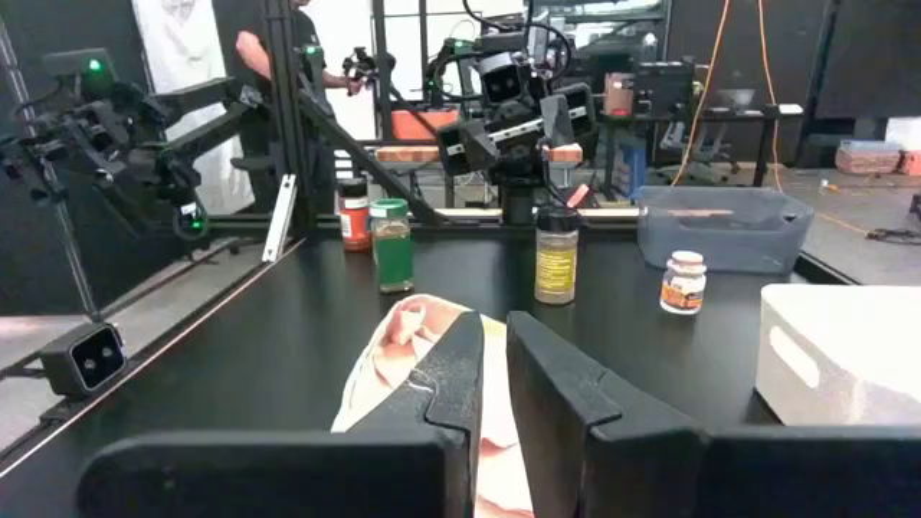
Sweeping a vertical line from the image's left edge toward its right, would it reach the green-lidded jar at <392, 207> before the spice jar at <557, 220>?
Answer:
yes
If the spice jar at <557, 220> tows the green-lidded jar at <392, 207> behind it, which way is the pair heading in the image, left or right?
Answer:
right
